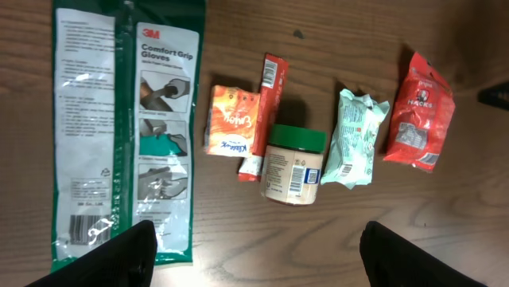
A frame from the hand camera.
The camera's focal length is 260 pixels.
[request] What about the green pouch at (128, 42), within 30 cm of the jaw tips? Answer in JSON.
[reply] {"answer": true}
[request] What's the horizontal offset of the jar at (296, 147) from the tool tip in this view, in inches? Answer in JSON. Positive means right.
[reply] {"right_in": 1.7}
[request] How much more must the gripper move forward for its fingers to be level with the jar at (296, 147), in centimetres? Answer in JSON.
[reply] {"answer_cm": 17.3}
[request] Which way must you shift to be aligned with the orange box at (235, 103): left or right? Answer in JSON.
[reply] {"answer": "left"}
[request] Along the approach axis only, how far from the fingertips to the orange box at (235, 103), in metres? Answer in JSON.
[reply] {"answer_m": 0.201}
